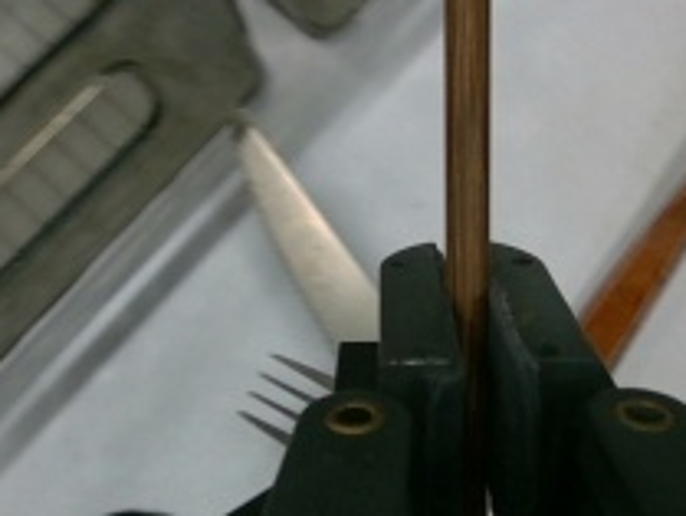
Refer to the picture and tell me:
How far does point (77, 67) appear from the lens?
15.0cm

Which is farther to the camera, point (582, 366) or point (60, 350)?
point (60, 350)

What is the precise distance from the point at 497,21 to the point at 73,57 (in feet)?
0.417

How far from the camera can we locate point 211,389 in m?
0.201

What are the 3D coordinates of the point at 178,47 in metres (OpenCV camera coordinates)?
(-0.038, -0.050, 0.171)

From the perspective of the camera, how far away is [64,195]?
21.7 cm

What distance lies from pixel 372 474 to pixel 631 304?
148 millimetres

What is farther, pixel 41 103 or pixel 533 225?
pixel 533 225

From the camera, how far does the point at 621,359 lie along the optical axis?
0.190m

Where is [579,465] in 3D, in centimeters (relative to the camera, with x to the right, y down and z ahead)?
(2.3, 2.0, 6.9)

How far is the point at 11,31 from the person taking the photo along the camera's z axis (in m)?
0.233

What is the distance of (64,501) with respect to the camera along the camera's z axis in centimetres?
19.9

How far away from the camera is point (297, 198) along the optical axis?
189 mm

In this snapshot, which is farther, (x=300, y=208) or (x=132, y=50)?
(x=300, y=208)

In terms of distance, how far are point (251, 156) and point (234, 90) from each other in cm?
2.6

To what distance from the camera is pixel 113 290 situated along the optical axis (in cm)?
21.1

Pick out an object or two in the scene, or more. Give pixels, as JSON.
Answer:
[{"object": "chopstick", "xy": [464, 90]}]

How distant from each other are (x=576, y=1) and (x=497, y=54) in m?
0.031
